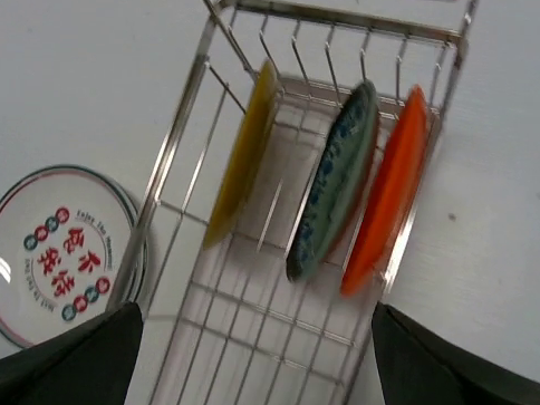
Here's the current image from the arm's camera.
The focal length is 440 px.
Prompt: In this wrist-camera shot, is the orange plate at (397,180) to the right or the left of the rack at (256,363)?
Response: right

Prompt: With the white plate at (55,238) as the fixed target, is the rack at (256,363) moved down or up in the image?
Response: up

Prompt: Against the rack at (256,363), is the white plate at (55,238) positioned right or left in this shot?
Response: left

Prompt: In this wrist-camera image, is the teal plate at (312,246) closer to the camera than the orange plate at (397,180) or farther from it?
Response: farther

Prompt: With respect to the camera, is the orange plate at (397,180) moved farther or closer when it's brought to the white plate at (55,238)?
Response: farther

